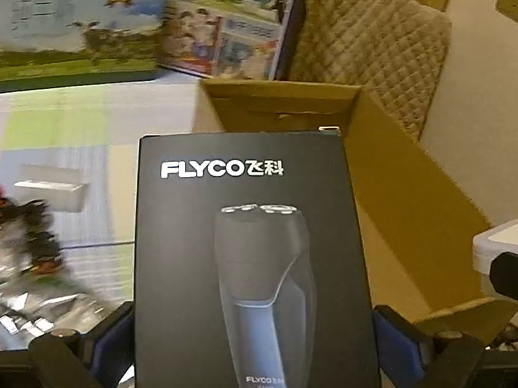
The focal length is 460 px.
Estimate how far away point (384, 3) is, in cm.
84.3
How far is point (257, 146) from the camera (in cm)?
15.7
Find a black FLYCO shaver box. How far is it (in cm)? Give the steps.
Location: (254, 308)
Endpoints: (134, 287), (367, 283)
Apparent size = √((367 − 134)² + (287 − 283)²) = 233 px
Actual size ≈ 6.9 cm
Distance = focal length × actual size / apparent size = 460 × 6.9 / 233 = 13.6 cm
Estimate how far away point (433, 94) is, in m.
1.029
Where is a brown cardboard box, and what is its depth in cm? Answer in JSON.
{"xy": [417, 222], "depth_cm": 47.8}
